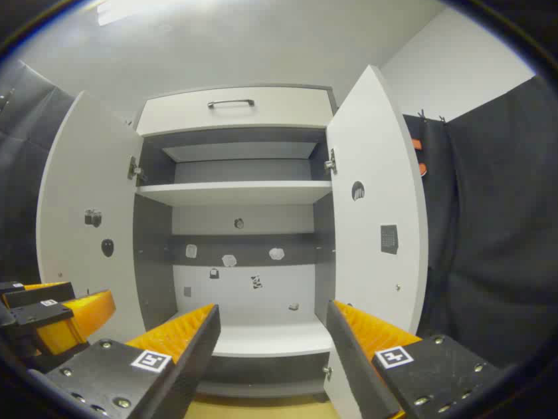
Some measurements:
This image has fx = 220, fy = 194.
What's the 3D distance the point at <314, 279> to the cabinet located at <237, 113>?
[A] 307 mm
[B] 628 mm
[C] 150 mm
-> [B] 628 mm
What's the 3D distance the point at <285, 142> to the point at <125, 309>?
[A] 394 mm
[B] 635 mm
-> [B] 635 mm
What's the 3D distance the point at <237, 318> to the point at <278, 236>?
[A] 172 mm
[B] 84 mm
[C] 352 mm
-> [C] 352 mm
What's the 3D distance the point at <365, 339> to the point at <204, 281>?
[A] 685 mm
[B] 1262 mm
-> [A] 685 mm
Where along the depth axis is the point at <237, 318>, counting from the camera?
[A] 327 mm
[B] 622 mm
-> [B] 622 mm
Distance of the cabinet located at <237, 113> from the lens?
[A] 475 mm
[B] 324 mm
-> [A] 475 mm
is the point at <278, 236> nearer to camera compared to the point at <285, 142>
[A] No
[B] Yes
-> [A] No
